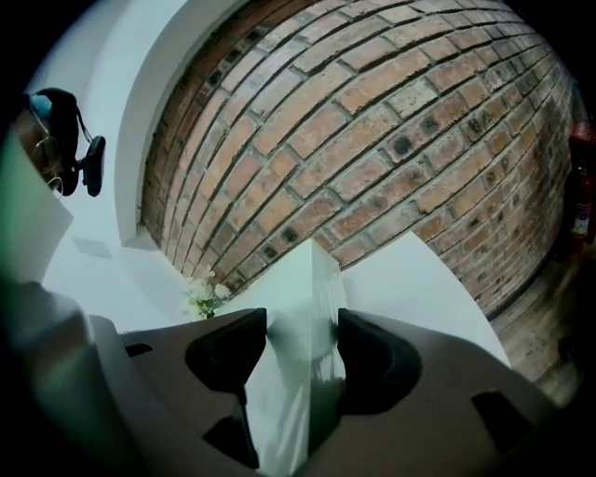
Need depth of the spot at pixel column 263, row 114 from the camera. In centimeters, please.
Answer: Around 22.6 centimeters.
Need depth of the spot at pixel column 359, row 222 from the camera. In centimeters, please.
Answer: Around 27.8 centimeters.
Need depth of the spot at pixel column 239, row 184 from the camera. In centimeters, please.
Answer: Around 30.4 centimeters.
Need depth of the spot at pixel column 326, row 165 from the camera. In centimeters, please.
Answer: Around 24.7 centimeters.
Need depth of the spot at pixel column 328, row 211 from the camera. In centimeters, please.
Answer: Around 28.5 centimeters.
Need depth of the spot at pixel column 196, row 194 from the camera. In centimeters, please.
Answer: Around 34.3 centimeters.
